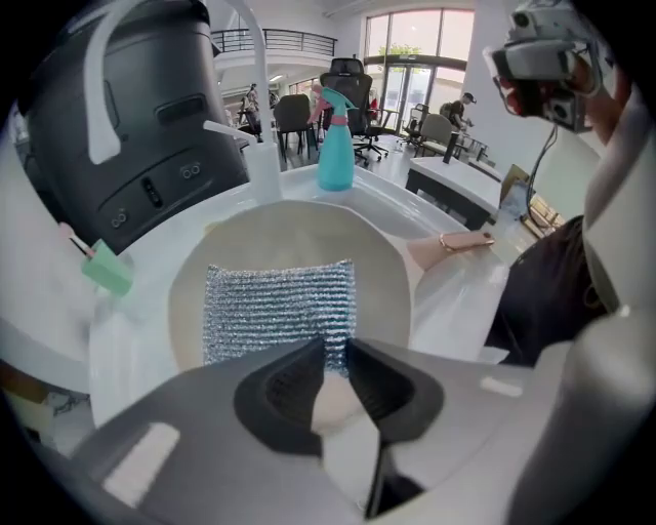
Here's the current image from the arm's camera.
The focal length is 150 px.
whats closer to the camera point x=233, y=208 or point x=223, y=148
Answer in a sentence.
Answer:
Of point x=233, y=208 and point x=223, y=148, the camera is closer to point x=233, y=208.
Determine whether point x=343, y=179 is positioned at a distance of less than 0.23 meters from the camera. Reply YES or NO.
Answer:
NO
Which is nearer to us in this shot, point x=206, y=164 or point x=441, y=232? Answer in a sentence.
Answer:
In this photo, of point x=206, y=164 and point x=441, y=232, the one closer to the camera is point x=441, y=232.
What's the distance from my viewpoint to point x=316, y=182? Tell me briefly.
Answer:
Point x=316, y=182 has a depth from the camera of 0.35 meters.
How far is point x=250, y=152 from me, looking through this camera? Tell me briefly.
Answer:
From the lens, point x=250, y=152 is about 0.19 meters away.
